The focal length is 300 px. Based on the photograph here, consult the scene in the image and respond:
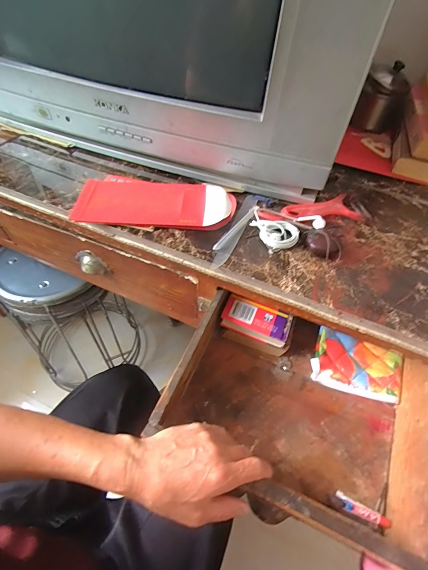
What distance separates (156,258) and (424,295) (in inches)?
13.84

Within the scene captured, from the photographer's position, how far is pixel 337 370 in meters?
0.467

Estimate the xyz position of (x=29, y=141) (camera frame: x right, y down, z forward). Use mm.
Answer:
(-323, -252, 527)

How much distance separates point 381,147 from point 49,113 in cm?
57.7

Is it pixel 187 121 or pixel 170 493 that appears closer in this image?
pixel 170 493

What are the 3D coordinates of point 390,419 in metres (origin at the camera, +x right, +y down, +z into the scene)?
(0.259, 0.198, 0.443)

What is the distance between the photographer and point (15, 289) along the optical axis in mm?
704

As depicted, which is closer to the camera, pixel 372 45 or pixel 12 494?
pixel 372 45

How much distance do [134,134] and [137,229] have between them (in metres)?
0.159

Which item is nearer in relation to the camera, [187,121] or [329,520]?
[329,520]

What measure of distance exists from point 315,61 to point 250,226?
0.603 feet

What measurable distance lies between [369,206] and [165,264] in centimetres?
31.2

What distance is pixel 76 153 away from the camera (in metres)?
0.506

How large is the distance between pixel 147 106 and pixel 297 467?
52.1 centimetres

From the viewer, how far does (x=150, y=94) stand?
1.262ft

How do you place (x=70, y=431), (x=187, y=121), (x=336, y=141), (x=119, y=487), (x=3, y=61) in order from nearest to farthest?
(x=119, y=487)
(x=70, y=431)
(x=336, y=141)
(x=187, y=121)
(x=3, y=61)

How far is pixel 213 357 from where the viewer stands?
1.605ft

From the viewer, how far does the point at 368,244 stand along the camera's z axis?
15.48 inches

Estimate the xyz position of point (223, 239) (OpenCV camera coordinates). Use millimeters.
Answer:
(11, -57, 373)

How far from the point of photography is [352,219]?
418 millimetres

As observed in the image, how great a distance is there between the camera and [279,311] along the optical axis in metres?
0.470

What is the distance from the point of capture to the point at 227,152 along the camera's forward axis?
40.9cm

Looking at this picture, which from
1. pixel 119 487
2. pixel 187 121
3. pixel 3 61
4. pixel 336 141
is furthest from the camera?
pixel 3 61
